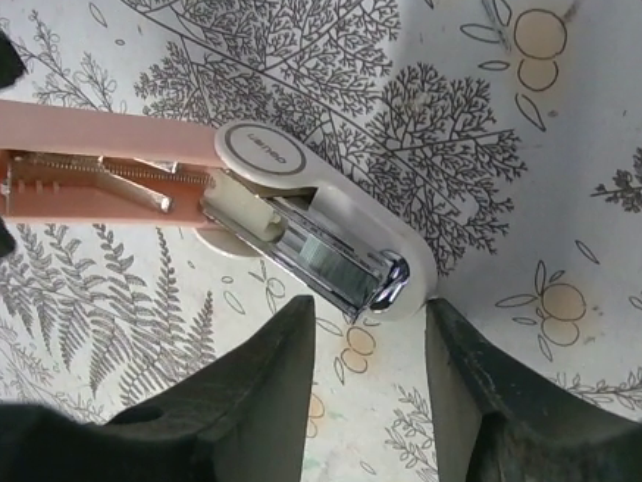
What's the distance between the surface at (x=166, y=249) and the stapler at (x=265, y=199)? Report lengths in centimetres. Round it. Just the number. 7
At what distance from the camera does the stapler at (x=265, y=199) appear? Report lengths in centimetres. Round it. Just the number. 14
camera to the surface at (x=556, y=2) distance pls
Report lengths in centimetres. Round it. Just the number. 11
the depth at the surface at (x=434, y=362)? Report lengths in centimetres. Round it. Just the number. 12
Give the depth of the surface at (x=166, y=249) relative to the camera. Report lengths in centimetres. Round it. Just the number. 20
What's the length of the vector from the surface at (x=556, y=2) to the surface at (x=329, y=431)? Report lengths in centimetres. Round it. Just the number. 14
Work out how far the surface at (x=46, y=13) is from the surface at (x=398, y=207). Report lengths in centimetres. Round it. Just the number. 14
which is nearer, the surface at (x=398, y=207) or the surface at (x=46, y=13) surface at (x=398, y=207)
